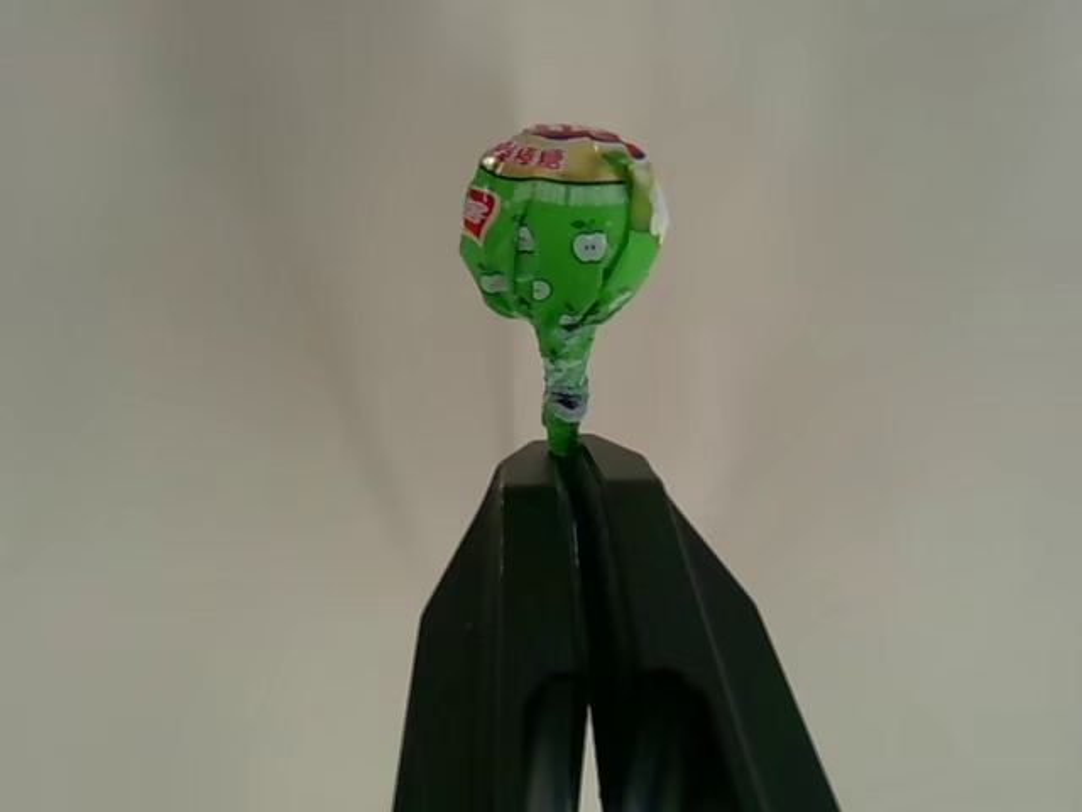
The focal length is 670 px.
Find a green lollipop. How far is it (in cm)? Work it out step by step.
Pixel: (560, 235)
Opposite edges: (460, 235), (623, 309)
Apparent size = sqrt((623 - 460)**2 + (309 - 235)**2) = 179 px
Actual size ~ 2.3 cm
Depth = focal length * actual size / apparent size = 670 * 2.3 / 179 = 8.6 cm
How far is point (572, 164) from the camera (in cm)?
7.9
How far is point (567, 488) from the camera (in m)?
0.08
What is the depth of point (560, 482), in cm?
7.9
